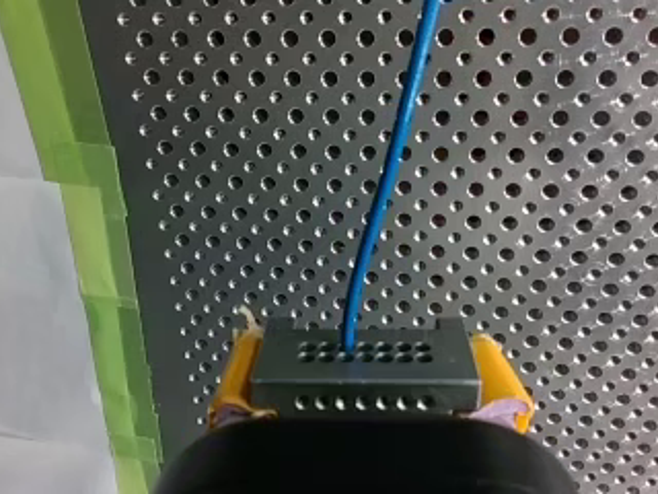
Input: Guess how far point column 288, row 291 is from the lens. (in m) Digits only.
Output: 0.399
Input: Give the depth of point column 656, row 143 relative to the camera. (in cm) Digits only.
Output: 31.5
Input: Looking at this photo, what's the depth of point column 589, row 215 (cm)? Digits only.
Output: 33.9
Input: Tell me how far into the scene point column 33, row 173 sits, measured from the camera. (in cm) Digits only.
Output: 39.6
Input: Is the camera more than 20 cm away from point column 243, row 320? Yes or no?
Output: yes
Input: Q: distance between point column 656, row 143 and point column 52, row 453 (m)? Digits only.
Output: 0.501
